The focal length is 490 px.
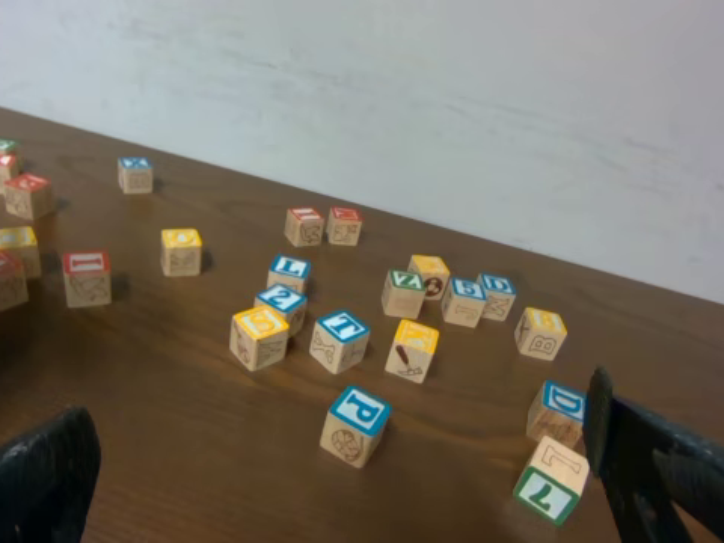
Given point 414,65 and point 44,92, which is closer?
point 414,65

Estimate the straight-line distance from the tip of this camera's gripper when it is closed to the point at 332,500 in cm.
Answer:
20.1

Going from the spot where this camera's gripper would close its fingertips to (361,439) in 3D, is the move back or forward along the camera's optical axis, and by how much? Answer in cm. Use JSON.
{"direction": "forward", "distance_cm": 18.6}

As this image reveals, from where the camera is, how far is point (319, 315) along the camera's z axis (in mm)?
413

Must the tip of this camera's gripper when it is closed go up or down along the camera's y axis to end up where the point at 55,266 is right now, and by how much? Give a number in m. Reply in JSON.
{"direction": "up", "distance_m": 0.039}

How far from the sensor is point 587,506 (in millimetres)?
310

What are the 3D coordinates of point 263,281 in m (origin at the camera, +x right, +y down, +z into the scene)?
(-0.089, 0.009, 0.438)

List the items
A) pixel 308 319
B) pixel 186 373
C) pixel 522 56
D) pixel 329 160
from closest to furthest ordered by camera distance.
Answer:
pixel 186 373, pixel 308 319, pixel 522 56, pixel 329 160

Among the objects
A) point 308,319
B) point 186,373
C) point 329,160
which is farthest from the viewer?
point 329,160

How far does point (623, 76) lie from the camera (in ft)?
1.698

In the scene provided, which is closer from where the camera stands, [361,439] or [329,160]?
[361,439]

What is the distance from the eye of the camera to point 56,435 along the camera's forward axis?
79mm

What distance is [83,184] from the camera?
51.6 centimetres

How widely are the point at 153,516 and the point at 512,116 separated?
0.510 meters

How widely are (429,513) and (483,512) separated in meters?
0.034

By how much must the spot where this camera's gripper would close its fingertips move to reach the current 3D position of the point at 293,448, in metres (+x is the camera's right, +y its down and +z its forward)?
(-0.037, 0.073, 0.200)

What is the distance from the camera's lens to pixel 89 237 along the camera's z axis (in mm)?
435

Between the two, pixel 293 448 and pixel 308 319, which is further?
pixel 308 319

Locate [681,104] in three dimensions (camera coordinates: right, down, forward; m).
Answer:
(0.331, -0.174, 0.523)

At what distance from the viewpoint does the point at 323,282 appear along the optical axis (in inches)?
18.01

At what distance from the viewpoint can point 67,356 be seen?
12.29 inches

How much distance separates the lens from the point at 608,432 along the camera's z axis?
92 mm

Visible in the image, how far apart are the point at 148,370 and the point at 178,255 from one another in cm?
11.7

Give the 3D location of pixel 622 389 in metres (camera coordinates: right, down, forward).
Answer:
(0.217, 0.099, 0.420)

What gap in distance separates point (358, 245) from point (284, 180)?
0.166 m

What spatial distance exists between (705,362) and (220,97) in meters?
0.601

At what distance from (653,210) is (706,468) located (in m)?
0.592
